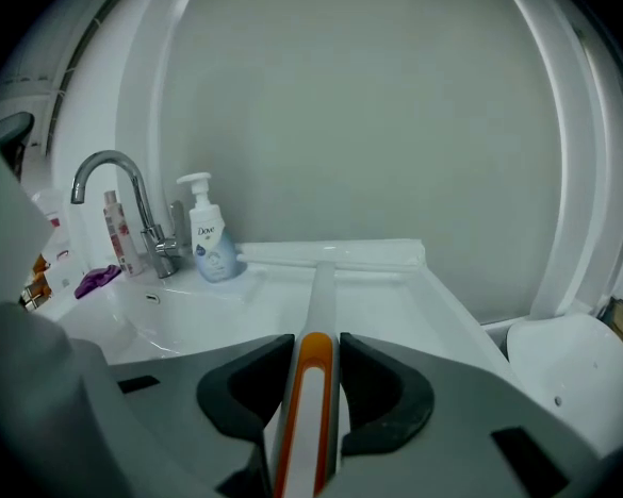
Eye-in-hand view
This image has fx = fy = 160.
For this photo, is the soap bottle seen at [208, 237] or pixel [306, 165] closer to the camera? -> The soap bottle seen at [208, 237], by the look of it.
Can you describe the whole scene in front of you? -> My gripper is holding a tool with an orange and pale handle and a wide white head, which reaches over a white sink. A chrome faucet, a Dove pump bottle and a pinkish bottle stand at the back left, with a purple item lying near them. Behind the sink is a plain greyish panel with a white frame, and a white rounded object is off to the right.
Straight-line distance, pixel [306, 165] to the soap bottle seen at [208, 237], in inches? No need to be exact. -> I get 10 inches.
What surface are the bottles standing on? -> A white sink
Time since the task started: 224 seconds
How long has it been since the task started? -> 224 seconds
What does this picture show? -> It shows a gripper holding a long-handled tool with a wide white head over a white sink that has a chrome faucet and bottles beside it.
